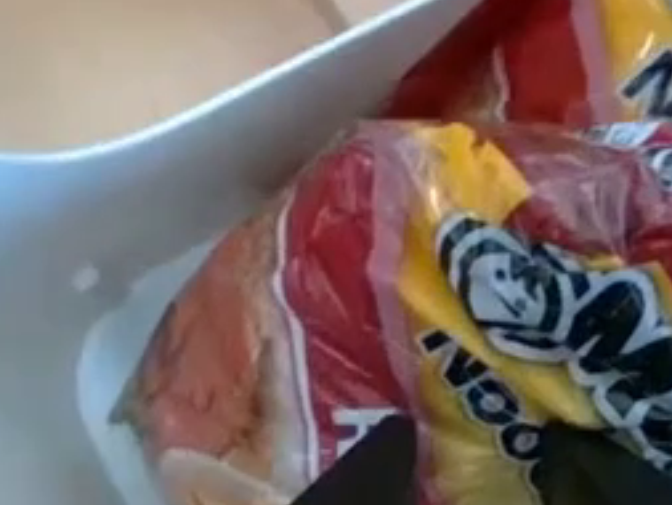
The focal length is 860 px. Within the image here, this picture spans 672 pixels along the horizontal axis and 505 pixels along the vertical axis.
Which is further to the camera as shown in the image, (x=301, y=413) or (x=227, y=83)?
(x=227, y=83)

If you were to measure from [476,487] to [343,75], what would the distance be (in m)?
0.072

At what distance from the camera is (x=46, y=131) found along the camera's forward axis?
186mm

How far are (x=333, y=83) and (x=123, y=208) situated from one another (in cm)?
4.2

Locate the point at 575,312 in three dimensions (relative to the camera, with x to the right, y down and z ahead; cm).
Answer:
(2.6, 0.6, 9.1)

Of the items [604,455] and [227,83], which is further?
[227,83]

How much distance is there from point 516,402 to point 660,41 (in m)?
0.047

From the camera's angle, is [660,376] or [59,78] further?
[59,78]

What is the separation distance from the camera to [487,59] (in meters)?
0.121

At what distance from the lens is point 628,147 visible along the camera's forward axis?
9.7cm

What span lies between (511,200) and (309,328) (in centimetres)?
2.8

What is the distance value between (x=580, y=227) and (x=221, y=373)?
49 millimetres

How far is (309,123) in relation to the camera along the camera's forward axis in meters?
0.152

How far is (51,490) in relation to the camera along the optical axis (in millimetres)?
159

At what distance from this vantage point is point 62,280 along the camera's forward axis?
0.162 meters

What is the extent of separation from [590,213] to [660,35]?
27 mm

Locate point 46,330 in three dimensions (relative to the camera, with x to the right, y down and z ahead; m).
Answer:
(-0.054, 0.015, 0.167)

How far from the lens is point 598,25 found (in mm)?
107

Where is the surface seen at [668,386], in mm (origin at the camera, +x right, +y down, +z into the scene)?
(36, 15, 90)

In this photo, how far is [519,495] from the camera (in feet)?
0.321

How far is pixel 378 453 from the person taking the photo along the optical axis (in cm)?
9.1
